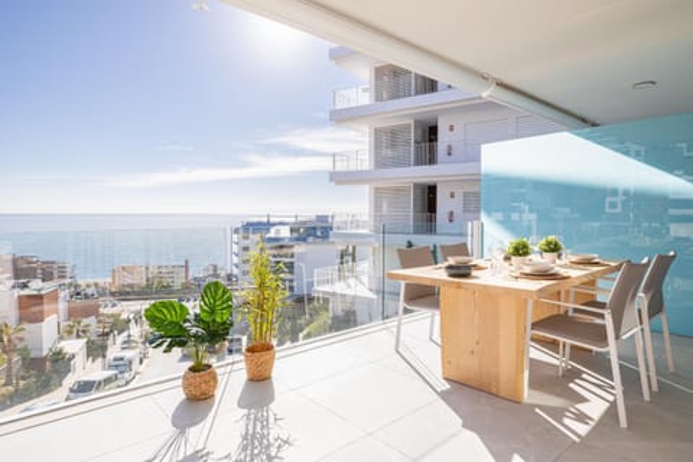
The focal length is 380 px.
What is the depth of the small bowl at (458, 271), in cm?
257.6
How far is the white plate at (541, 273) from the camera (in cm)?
254.0
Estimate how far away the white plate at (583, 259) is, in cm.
315.2
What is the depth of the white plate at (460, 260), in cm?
278.2
